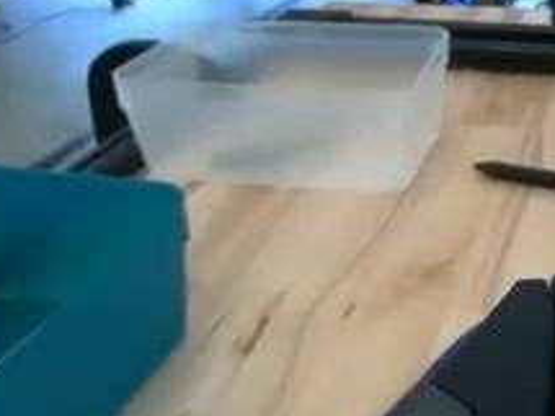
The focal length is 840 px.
Operator: Distance from camera to the surface at (274, 218): does it exceed 370 millimeters?
Robot: yes
Operator: Okay, how far behind the surface at (264, 396) does the surface at (94, 270) sit in millimetres? Roughly is fine. Answer in a sentence.
Robot: The extra depth of the surface at (94, 270) over the surface at (264, 396) is 63 millimeters.
Operator: How much more distant from the viewpoint is the surface at (29, 293) than the surface at (280, 396) in millimetres? Roughly is fine. Answer in a sentence.
Robot: Behind the surface at (280, 396), at a greater camera distance, sits the surface at (29, 293), by 83 millimeters.
Operator: How far from the camera would you say the surface at (442, 321) is in millimetres? Roughly is fine. Answer in a sentence.
Robot: The image puts the surface at (442, 321) at a depth of 377 millimeters.
Operator: I'd like the distance from the camera to the surface at (233, 365). [millimetres] Roughly is fine. Answer in a sentence.
Robot: Along the camera's viewing axis, the surface at (233, 365) is 370 millimeters out.
Operator: Please estimate how far the surface at (264, 396) lies from the surface at (280, 396). [millimetres] Roughly is fine. Answer in a sentence.
Robot: The actual distance between the surface at (264, 396) and the surface at (280, 396) is close to 6 millimeters.
Operator: The surface at (233, 365) and the surface at (94, 270): distance in millimetres? Roughly is fine. Answer in a sentence.
Robot: The distance separating the surface at (233, 365) and the surface at (94, 270) is roughly 85 millimeters.
